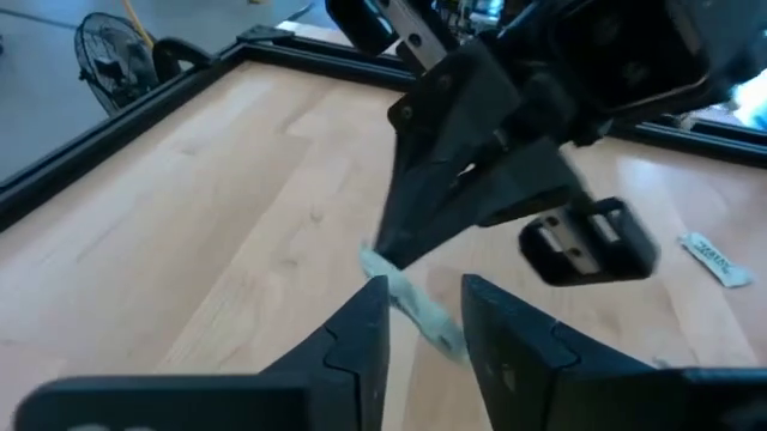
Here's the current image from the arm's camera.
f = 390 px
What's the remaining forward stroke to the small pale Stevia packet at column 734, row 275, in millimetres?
Roughly 196 millimetres.

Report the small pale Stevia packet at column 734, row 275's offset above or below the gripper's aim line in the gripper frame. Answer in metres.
0.102 metres down.

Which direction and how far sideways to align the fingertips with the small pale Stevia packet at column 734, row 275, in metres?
0.285 metres right.

